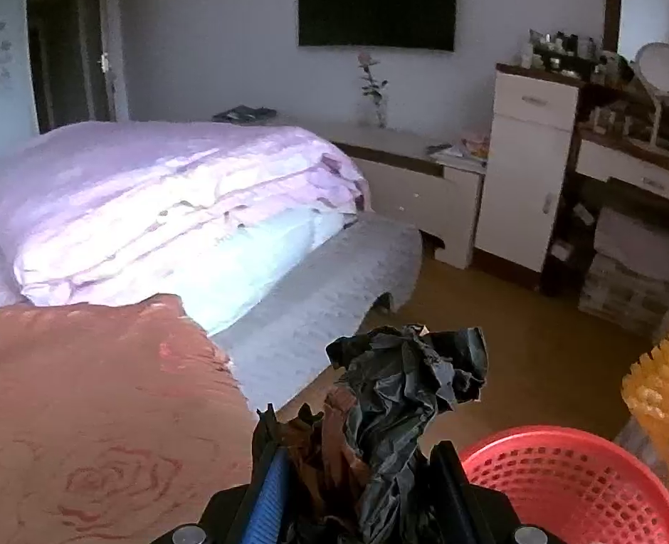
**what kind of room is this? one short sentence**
It's a bedroom with a bed, a wall-mounted screen and white cabinets.

**How much farther away does pixel x=161, y=402 sit than pixel x=242, y=496? Give it in cm. No need to be exact.**
19

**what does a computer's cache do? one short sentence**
It keeps frequently used data close at hand so it can be accessed faster.

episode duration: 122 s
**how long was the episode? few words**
122 s

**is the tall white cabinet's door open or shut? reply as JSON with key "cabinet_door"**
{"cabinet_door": "shut"}

**What's the additional depth of the folded pink duvet located at x=171, y=201 compared with the crumpled black plastic bag located at x=385, y=438? Give it in cm. No need to be exact.**
71

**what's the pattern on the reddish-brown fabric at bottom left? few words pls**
rose flower design

